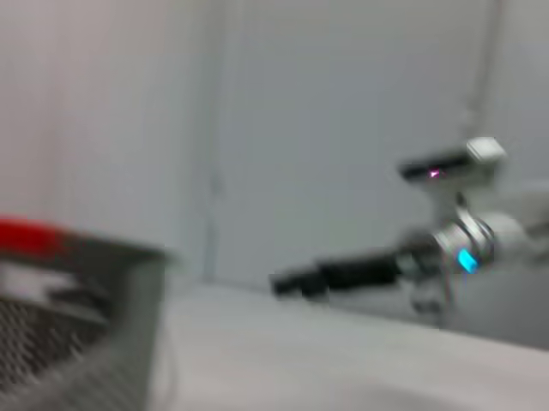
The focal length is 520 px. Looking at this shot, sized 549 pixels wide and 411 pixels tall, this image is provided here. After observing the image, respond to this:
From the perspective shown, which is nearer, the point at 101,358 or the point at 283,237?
the point at 101,358

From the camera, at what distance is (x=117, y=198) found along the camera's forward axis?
661 millimetres

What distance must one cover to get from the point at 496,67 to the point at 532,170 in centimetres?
16.2

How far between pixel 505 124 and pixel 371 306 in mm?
350

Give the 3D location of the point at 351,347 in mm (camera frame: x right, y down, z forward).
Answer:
(113, 191, 722)

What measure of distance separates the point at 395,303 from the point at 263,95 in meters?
0.411

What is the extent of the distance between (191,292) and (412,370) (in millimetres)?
389

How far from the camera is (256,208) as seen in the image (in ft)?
2.999

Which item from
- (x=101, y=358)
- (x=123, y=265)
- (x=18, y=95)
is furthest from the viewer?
(x=18, y=95)

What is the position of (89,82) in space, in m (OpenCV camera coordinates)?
(-0.199, -0.140, 0.584)

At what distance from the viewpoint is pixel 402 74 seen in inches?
32.12

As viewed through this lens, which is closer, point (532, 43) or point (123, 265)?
point (123, 265)

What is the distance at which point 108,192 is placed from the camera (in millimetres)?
645

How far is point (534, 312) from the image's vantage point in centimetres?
79.9

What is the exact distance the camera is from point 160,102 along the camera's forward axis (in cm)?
71.5

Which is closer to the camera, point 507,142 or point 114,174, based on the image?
point 114,174

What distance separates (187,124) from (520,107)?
19.35 inches

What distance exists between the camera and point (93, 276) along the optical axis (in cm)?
39.1

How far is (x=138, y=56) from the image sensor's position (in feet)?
2.147

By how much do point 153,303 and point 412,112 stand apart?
0.631m

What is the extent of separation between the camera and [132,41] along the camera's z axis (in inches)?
25.16

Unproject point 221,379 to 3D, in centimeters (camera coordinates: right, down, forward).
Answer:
(-5.4, 19.3, 59.3)

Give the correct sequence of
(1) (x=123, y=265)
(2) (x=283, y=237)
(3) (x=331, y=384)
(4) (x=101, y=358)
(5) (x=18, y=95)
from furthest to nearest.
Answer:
1. (2) (x=283, y=237)
2. (3) (x=331, y=384)
3. (5) (x=18, y=95)
4. (1) (x=123, y=265)
5. (4) (x=101, y=358)
